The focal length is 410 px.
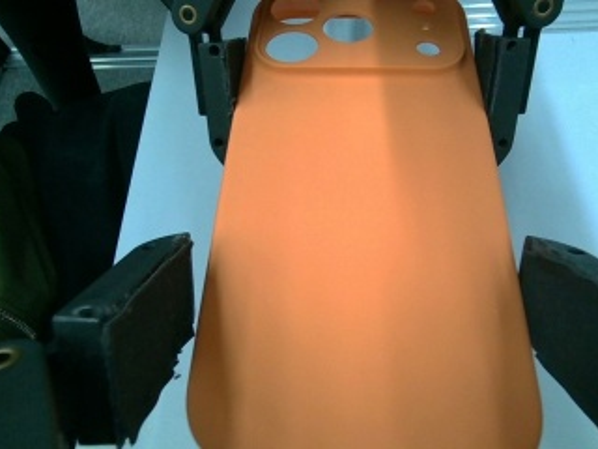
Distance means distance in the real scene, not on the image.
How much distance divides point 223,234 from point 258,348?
36 millimetres

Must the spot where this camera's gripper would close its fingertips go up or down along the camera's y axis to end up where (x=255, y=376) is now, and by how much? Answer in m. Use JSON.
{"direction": "down", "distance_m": 0.025}

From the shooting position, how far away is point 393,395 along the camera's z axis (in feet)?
0.261

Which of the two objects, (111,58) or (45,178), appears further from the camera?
(111,58)

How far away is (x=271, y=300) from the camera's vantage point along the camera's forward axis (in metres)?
0.096

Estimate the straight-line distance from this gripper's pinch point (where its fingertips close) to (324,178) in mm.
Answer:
21

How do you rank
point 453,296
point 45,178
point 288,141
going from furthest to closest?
point 45,178 → point 288,141 → point 453,296

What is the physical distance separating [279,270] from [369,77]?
7.1 cm

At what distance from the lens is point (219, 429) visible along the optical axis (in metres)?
0.080

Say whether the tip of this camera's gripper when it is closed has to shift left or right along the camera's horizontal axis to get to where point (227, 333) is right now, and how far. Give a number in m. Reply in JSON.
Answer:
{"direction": "left", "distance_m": 0.028}

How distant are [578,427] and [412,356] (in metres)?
0.128

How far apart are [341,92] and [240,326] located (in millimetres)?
81

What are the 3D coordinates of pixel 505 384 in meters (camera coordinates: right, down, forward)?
(0.042, 0.032, 0.080)

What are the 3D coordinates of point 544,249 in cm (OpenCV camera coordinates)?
(5.1, 0.5, 8.2)

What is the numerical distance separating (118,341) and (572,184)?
22.6cm

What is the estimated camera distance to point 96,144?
0.318 metres

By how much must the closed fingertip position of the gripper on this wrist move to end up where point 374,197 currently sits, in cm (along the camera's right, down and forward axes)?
(0.9, -1.4, 0.2)

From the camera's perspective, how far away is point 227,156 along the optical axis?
0.401 feet

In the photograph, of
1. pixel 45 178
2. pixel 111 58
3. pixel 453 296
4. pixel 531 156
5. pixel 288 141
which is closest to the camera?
pixel 453 296

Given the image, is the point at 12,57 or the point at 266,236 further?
the point at 12,57

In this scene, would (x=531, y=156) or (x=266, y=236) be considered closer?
(x=266, y=236)

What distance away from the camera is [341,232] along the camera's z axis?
11.0 cm

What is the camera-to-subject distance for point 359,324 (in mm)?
90

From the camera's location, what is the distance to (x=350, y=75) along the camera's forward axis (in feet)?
0.434

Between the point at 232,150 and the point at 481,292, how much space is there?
7.9 cm

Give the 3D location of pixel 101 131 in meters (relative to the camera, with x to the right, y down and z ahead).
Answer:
(-0.155, -0.073, 0.325)

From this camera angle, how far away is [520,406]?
0.079 meters
